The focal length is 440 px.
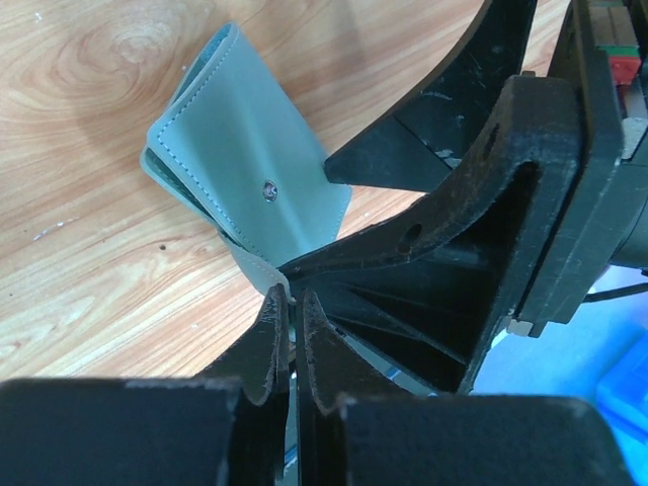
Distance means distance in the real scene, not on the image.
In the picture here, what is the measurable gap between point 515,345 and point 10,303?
0.423 m

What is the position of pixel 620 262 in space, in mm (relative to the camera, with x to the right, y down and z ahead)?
(83, 6, 127)

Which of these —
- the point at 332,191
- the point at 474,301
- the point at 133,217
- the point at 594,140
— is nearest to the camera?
the point at 594,140

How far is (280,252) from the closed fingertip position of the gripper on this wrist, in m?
0.037

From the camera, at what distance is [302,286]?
154 millimetres

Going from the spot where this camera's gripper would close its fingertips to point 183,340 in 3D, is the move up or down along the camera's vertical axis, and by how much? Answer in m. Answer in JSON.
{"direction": "down", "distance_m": 0.032}

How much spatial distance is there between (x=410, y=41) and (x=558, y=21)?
137 millimetres

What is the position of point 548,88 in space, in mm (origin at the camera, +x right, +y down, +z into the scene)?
(41, -28, 83)

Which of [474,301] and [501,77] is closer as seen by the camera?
[474,301]

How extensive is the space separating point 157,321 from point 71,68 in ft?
0.387

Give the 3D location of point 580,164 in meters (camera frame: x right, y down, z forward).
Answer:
(0.043, -0.013, 0.076)

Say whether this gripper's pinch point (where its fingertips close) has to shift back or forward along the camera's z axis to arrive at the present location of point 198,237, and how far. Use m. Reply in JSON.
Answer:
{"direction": "forward", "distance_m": 0.060}

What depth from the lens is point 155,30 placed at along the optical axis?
0.168 meters

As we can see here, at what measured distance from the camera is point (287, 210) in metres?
0.187

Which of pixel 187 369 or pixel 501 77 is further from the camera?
pixel 187 369

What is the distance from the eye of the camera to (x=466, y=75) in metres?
0.165

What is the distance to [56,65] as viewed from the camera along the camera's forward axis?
153 millimetres

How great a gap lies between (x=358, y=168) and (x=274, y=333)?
0.405ft

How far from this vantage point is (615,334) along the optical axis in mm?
590

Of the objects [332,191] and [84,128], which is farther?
[332,191]

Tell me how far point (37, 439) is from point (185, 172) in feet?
0.410

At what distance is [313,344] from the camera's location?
0.314 ft

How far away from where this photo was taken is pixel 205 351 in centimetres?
23.3

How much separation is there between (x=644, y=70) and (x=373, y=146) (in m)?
0.113

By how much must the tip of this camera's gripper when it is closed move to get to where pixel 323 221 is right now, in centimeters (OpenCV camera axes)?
(1.0, -2.9, 6.1)

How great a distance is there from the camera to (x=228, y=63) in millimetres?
163

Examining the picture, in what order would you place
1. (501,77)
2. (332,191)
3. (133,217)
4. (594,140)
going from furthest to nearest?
(332,191)
(133,217)
(501,77)
(594,140)
